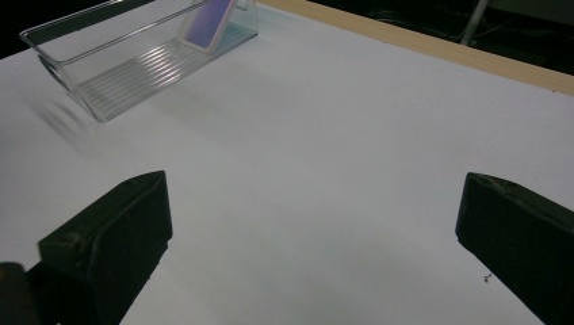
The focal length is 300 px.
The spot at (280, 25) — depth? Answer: Depth: 44.9 centimeters.
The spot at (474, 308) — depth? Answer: Depth: 18.8 centimeters.
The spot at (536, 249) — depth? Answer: Depth: 6.5 centimeters.
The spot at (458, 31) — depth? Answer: Depth: 157.9 centimeters.
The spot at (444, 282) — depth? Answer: Depth: 19.9 centimeters.
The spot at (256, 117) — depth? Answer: Depth: 31.4 centimeters.
